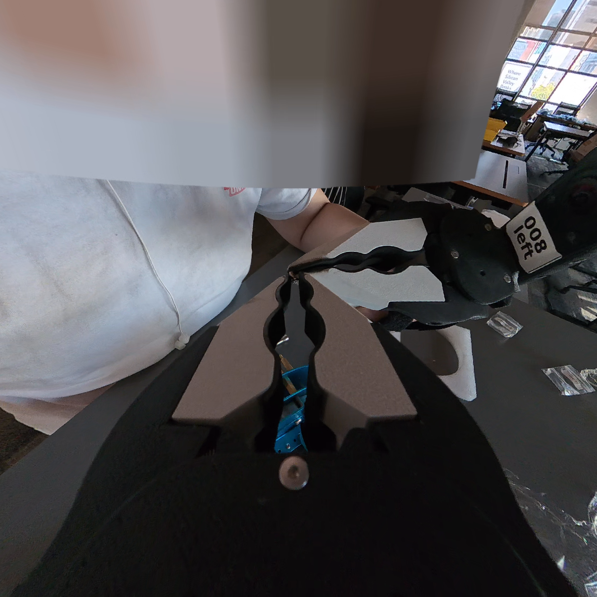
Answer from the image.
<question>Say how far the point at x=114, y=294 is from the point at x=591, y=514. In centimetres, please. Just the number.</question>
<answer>51.6</answer>
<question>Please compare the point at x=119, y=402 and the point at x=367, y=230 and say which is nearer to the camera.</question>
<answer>point at x=367, y=230</answer>
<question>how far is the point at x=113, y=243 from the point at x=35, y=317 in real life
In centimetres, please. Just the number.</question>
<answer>7.8</answer>
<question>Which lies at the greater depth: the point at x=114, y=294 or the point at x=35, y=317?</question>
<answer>point at x=114, y=294</answer>
